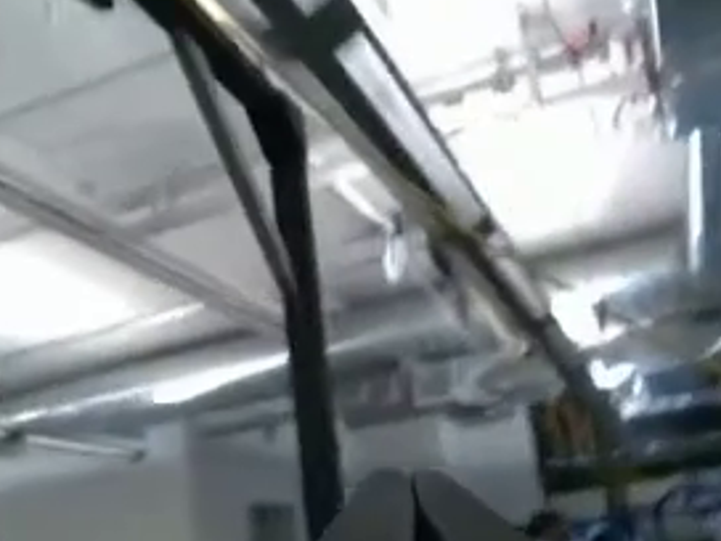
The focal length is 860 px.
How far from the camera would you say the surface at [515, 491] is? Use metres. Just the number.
5.37
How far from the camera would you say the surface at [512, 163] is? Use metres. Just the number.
3.89
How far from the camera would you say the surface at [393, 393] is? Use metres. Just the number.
5.75
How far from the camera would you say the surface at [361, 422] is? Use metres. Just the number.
5.71
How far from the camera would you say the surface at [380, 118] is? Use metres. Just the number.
2.05
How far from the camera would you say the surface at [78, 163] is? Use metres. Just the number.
3.58
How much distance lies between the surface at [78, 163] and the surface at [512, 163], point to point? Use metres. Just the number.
1.87
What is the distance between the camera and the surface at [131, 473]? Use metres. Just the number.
5.52
